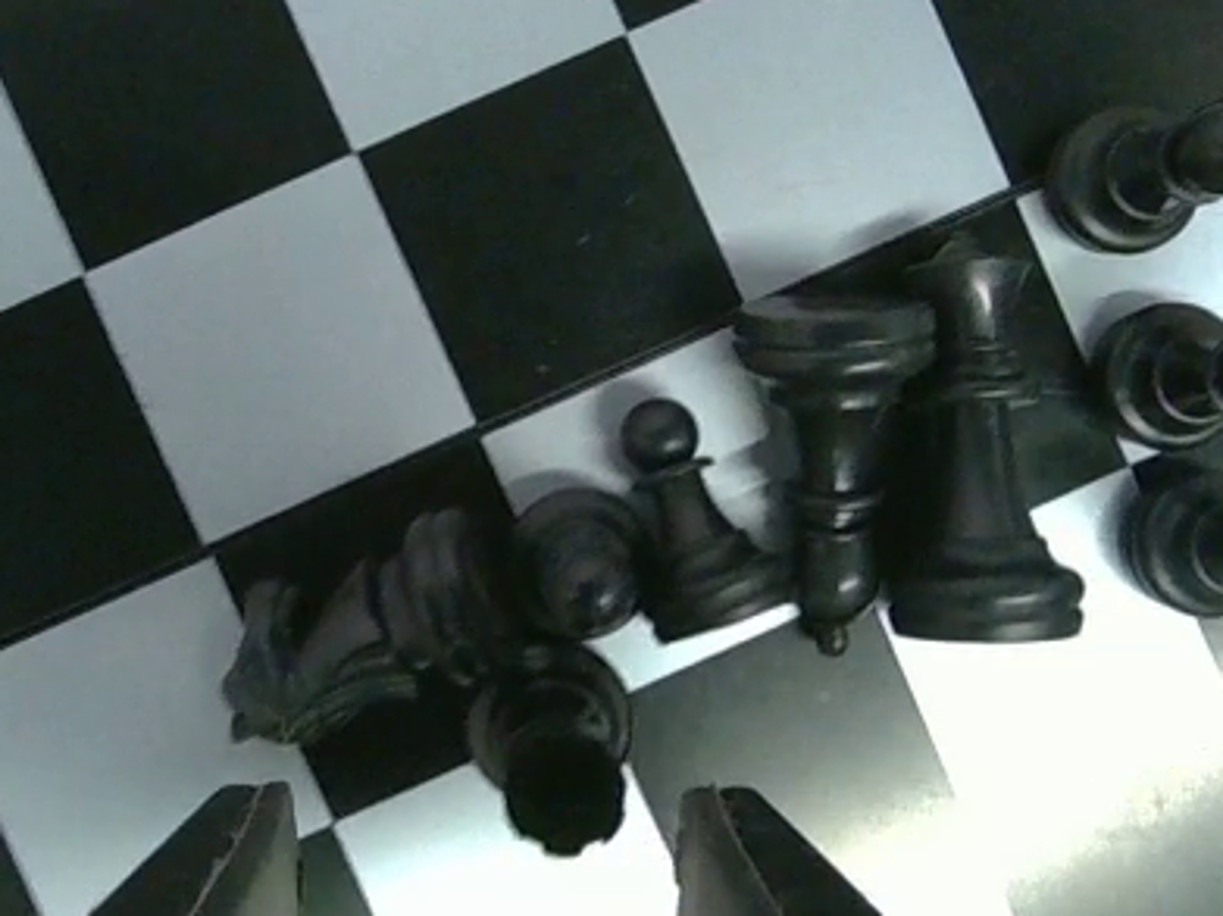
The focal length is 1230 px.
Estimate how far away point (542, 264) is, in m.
0.13
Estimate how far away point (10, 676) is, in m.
0.13
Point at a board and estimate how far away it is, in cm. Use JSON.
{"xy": [226, 179], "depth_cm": 12.9}
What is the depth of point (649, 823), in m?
0.13
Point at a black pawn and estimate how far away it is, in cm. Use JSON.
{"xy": [1130, 179], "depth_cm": 12.2}
